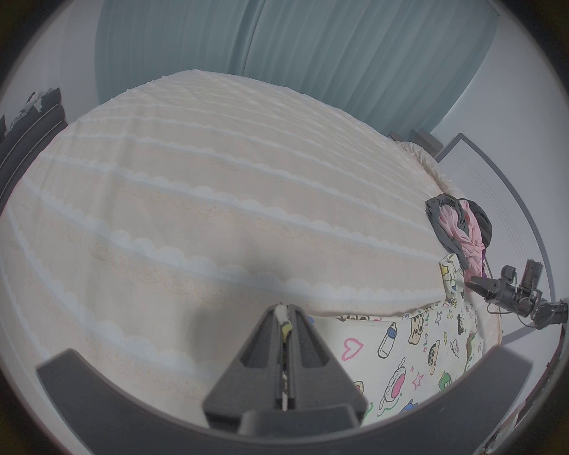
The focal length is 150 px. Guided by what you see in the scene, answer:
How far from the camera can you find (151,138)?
17.6cm

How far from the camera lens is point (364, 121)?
1.044 metres

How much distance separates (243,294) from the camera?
11.7 cm

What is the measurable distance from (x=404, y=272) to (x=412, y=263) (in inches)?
1.54

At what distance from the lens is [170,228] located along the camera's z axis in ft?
0.405

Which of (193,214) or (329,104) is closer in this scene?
(193,214)

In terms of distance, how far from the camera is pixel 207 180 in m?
0.167

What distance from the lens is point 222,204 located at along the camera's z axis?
0.513 ft

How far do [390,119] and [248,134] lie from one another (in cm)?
142.9

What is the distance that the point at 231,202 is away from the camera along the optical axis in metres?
0.162

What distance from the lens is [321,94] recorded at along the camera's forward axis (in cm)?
89.8

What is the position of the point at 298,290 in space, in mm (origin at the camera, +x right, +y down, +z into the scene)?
(12, 57, 134)

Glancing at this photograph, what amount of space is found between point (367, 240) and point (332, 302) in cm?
11.0

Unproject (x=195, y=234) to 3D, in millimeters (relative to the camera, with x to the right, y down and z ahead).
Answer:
(-81, 7, 129)

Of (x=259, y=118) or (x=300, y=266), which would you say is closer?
(x=300, y=266)

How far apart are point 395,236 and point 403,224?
64 millimetres

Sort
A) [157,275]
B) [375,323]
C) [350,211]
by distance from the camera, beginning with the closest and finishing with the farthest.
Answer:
[157,275]
[375,323]
[350,211]

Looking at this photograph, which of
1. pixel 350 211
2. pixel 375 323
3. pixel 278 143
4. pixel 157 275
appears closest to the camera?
pixel 157 275

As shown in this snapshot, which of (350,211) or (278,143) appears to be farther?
(278,143)

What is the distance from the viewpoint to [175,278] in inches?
4.11

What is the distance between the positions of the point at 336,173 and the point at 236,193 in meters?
0.194

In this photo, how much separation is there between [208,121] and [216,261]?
279 mm

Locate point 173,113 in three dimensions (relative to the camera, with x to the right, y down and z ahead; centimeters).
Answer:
(-22.9, -23.7, 23.2)
